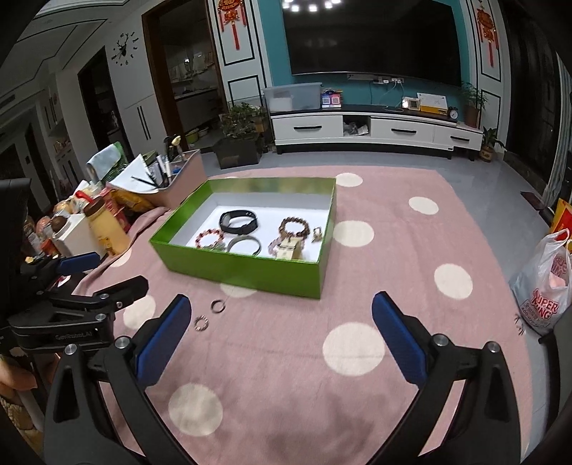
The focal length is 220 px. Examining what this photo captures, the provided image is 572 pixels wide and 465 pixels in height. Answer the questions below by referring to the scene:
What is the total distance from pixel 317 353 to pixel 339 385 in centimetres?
4.7

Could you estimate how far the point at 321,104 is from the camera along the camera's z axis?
1.623 m

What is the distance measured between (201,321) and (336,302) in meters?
0.187

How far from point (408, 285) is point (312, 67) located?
2006 millimetres

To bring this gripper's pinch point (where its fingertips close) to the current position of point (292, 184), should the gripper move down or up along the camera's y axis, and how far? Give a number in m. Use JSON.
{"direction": "up", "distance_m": 0.126}

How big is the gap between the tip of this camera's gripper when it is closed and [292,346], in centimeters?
14.4

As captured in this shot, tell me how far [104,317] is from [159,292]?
0.266 metres

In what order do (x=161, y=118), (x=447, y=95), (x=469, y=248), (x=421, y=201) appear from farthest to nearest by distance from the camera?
(x=161, y=118), (x=447, y=95), (x=421, y=201), (x=469, y=248)

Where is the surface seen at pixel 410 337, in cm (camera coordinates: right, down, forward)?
(5.0, 4.2, 6.9)

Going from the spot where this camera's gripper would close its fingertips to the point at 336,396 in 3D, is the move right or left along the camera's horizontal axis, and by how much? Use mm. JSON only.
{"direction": "right", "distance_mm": 56}

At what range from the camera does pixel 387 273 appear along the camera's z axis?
0.292m

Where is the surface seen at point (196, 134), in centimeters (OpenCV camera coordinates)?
(-134.8, -151.6, 299.1)

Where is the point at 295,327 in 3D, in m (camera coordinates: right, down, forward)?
(0.016, 0.118, 0.254)

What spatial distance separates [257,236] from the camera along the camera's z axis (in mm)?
397

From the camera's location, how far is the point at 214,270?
0.992 ft

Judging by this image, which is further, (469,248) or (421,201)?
(421,201)

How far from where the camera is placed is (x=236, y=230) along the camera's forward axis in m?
0.393

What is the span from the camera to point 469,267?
0.260m

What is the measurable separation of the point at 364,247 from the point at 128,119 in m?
3.302

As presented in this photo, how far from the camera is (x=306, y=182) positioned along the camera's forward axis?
0.399 metres

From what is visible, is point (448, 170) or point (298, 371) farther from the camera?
point (448, 170)

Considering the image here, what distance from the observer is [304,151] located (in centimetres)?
190.5

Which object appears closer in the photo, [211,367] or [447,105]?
[211,367]

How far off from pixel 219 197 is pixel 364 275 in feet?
1.145

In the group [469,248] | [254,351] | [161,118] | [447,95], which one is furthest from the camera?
[161,118]

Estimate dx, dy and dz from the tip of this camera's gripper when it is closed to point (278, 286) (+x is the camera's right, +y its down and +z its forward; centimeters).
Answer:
(-0.7, 3.5, 15.4)

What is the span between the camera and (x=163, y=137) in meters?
2.325
